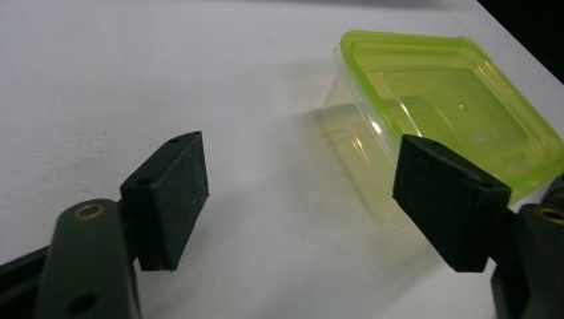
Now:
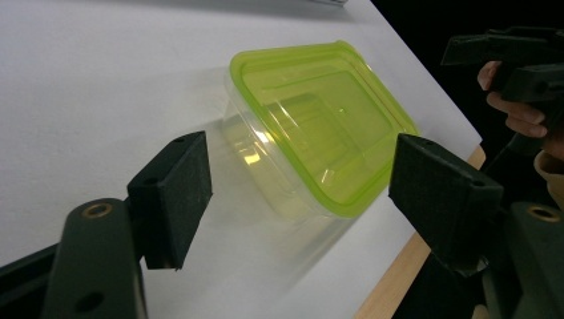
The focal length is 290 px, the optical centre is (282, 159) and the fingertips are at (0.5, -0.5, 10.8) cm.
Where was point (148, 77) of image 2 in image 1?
[248, 67]
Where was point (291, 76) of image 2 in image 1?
[406, 66]
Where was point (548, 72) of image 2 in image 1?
out of view
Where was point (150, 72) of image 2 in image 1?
[251, 62]
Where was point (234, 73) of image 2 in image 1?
[345, 49]
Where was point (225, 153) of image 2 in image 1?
[323, 144]
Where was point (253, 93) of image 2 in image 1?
[363, 76]
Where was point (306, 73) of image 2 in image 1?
[422, 66]
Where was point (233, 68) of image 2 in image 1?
[343, 44]
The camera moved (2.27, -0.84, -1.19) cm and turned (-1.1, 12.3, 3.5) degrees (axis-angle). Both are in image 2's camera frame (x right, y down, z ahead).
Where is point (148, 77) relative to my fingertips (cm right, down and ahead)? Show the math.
In image 1: (248, 67)
Lens distortion: small
Without the rotation = (248, 67) rotated by (1.1, -12.3, -3.5) degrees = (176, 60)
Disparity in x = 176 - 148 = 28 px
Pixels from centre = 176 - 282 = -106 px
Depth = (focal length * move right - pixels from centre * move ahead) / disparity = (290 * 2.27 - (-106) * (-1.19)) / 28 = (658.3 - 126.14) / 28 = 532.16 / 28 = 19.0 cm
Right of the camera = (x - centre x) * depth / focal length = (148 - 282) * 19.0 / 290 = -8.8 cm
Down from the camera = (y - centre y) * depth / focal length = (77 - 159) * 19.0 / 290 = -5.4 cm
Offset = (right, down, depth) - fingertips = (-8.8, -5.4, 19.0) - (0.5, -0.5, 10.8) = (-9.3, -4.9, 8.2) cm
Would closing now pinch that exact spot? no
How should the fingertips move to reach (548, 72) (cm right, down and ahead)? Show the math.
In image 1: out of view, so can't triangulate
Estimated depth ≈ 20.2 cm
Right of the camera ≈ 18.8 cm
Down from the camera ≈ -6.2 cm
Offset = (right, down, depth) - fingertips = (18.8, -6.2, 20.2) - (0.5, -0.5, 10.8) = (18.3, -5.7, 9.4) cm
Would closing now pinch that exact spot? no
